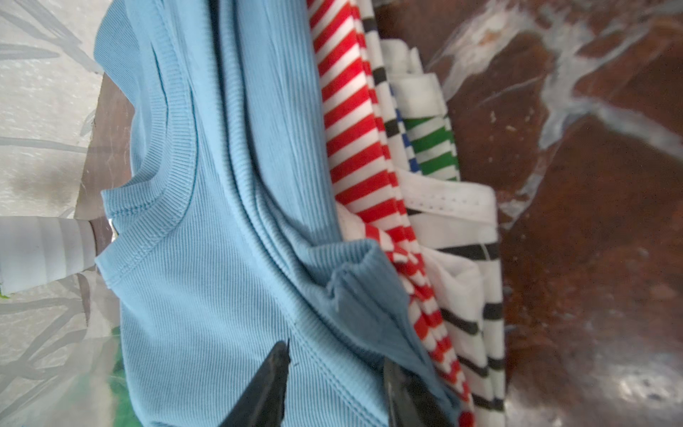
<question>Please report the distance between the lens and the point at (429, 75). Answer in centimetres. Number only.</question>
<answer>9</answer>
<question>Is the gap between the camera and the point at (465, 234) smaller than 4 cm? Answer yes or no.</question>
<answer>No</answer>
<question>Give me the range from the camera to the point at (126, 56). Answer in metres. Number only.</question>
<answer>0.18</answer>
